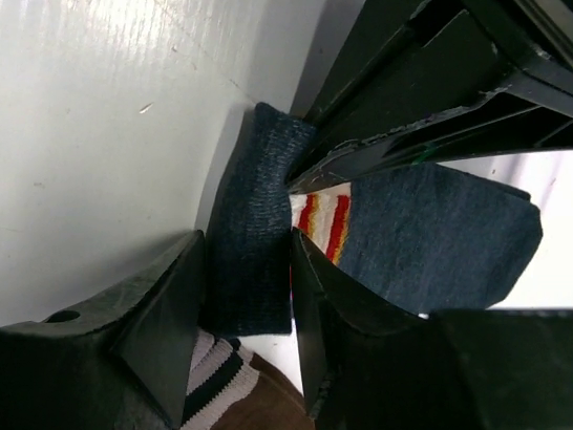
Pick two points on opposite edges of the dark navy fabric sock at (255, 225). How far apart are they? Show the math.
Actual span ~ 8.5 cm
Edge pixels: (242, 334), (271, 106)
Span in the image = sqrt((271 - 242)**2 + (334 - 106)**2) = 230 px
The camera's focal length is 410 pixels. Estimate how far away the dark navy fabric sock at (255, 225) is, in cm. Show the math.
Distance = focal length * actual span / span in the image = 410 * 8.5 / 230 = 15.2 cm
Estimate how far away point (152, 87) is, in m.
0.130
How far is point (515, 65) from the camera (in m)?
0.085
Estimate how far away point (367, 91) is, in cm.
12.0
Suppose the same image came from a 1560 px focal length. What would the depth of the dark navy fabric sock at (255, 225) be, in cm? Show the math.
Distance = focal length * actual span / span in the image = 1560 * 8.5 / 230 = 57.7 cm
